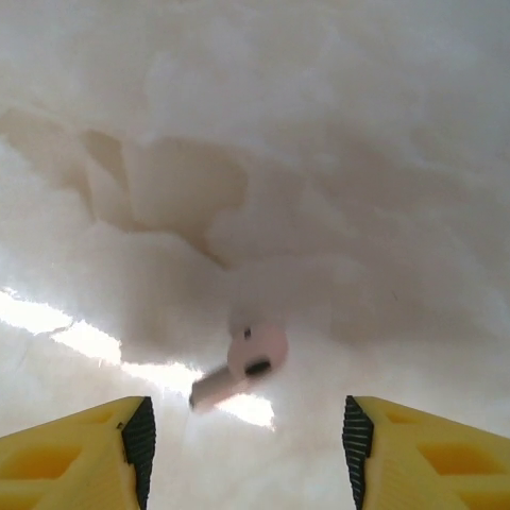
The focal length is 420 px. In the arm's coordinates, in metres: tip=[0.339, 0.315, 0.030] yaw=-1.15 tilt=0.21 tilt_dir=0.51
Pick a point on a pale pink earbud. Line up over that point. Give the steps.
Pale pink earbud: pixel (248, 362)
Going straight down, the gripper lands at: (251, 374)
Error right in the picture ≈ -0.001 m
Error up in the picture ≈ 0.004 m
Picture right, in the arm's axes = (cos(yaw), sin(yaw)) = (cos(-1.15), sin(-1.15)) = (0.408, -0.913)
Picture up, in the arm's axes = (-sin(yaw), cos(yaw)) = (0.913, 0.408)
Move = error right × picture right + error up × picture up = -0.001 × (0.408, -0.913) + 0.004 × (0.913, 0.408) = (0.003, 0.003) m
Goal = tip + move = (0.339, 0.315) + (0.003, 0.003) = (0.342, 0.318) m
Distance to move = √(0.003² + 0.003²) = 0.004 m
Lined up already (within 0.02 m)? 0.004 < 0.02, so yes
